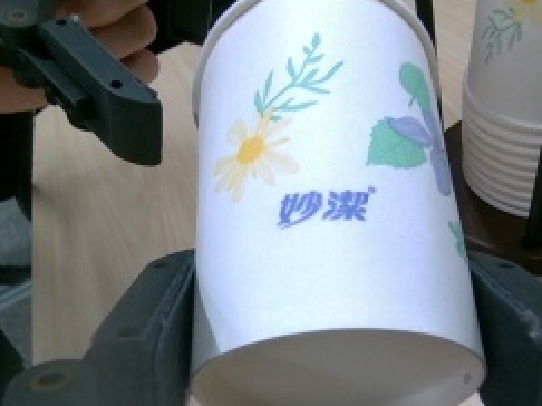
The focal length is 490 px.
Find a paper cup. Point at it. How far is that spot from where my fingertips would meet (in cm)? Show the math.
Where the fingertips would meet: pixel (325, 284), depth ≈ 11.2 cm
Paper cup: pixel (337, 340), depth ≈ 6.7 cm
Ahead = object depth − fingertip depth = 6.7 − 11.2 = -4.5 cm
Right of the fingertips ≈ -0.2 cm
Down from the fingertips ≈ 0.5 cm
Distance = √(ahead² + right² + down²) = √((-4.5)² + (-0.2)² + 0.5²) = 4.5 cm
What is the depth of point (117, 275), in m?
0.265
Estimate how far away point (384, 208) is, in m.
0.073
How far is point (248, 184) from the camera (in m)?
0.078
